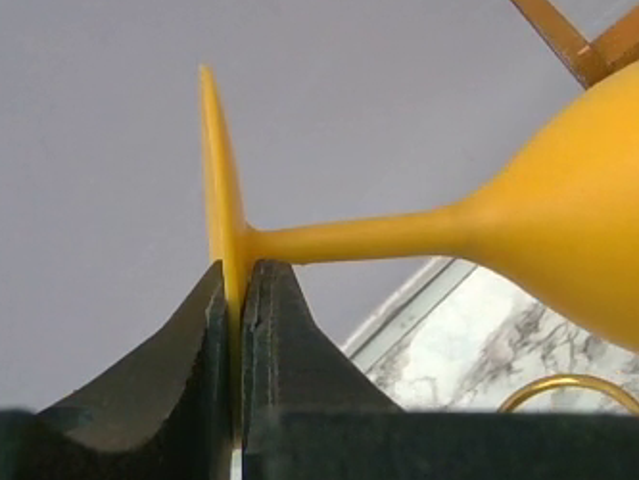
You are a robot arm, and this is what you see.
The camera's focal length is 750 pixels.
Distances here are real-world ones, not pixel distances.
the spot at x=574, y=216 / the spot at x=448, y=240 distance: 1.0 inches.
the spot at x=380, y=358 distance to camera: 27.7 inches.
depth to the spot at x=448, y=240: 6.0 inches.
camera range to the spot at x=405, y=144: 24.2 inches.
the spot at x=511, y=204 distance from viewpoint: 5.9 inches.
